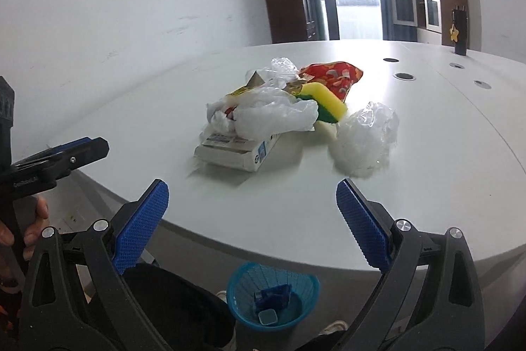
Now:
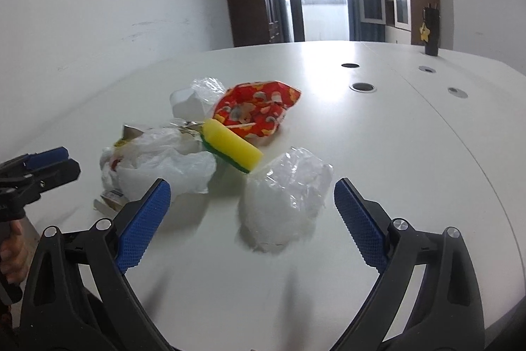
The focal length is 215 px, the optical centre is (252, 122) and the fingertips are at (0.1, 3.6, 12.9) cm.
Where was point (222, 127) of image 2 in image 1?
[320, 85]
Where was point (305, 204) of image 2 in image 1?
[385, 137]
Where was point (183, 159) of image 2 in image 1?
[295, 104]
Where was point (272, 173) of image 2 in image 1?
[360, 116]
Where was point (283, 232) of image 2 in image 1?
[371, 159]
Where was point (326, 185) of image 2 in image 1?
[396, 127]
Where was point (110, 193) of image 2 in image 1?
[213, 141]
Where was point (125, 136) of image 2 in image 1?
[249, 83]
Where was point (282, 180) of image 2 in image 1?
[368, 121]
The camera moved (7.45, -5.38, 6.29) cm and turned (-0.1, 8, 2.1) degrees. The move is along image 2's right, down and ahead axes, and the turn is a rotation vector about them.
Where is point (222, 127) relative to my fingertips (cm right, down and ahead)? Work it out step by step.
Match in image 1: (320, 85)
Lens distortion: small
With the camera's turn undone = (320, 85) rotated by (0.1, -8, -2.1) degrees = (287, 84)
Shift in x = 287 - 222 = 65 px
Pixels from centre = 287 - 252 = 35 px
Depth = (focal length * move right - pixels from centre * move ahead) / shift = (215 * 7.45 - 35 * 6.29) / 65 = (1601.75 - 220.15) / 65 = 1381.6 / 65 = 21.3 cm
Right of the camera = (x - centre x) * depth / focal length = (222 - 252) * 21.3 / 215 = -3.0 cm
Down from the camera = (y - centre y) * depth / focal length = (127 - 122) * 21.3 / 215 = 0.5 cm
From the fingertips = (right, down, depth) - fingertips = (-3.0, 0.5, 21.3) - (0.1, 3.6, 12.9) = (-3.1, -3.1, 8.4) cm
Would the fingertips close on that exact spot? no
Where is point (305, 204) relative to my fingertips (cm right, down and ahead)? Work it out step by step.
Match in image 1: (385, 137)
Lens distortion: large, but it mostly cancels out here
With the camera's turn undone = (385, 137) rotated by (0.1, -8, -2.1) degrees = (347, 132)
Shift in y = 132 - 204 = -72 px
Pixels from centre = 132 - 122 = 10 px
Depth = (focal length * move down - pixels from centre * move ahead) / shift = (215 * (-5.38) - 10 * 6.29) / (-72) = (-1156.7 - 62.9) / (-72) = -1219.6 / (-72) = 16.9 cm
Right of the camera ~ 4.4 cm
Down from the camera ~ 7.0 cm
From the fingertips = (right, down, depth) - fingertips = (4.4, 7.0, 16.9) - (0.1, 3.6, 12.9) = (4.3, 3.4, 4.0) cm
Would the fingertips close on that exact spot? no
